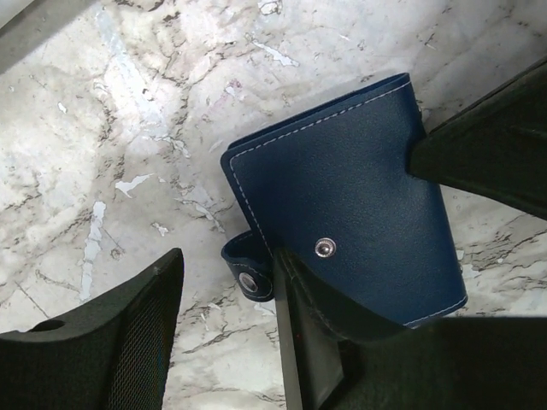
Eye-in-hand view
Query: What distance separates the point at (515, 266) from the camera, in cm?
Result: The point at (515, 266) has a depth from the camera of 17.7 centimeters.
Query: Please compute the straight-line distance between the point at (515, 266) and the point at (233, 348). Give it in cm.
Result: A string stretched from the point at (515, 266) to the point at (233, 348) would measure 14.6 centimeters.
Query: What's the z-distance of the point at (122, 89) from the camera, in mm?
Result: The point at (122, 89) sits 154 millimeters from the camera.
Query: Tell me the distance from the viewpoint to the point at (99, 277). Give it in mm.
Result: The point at (99, 277) lies at roughly 191 millimeters from the camera.
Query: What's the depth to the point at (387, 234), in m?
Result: The camera sees the point at (387, 234) at a depth of 0.154 meters.
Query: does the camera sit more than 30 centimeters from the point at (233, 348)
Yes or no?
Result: No
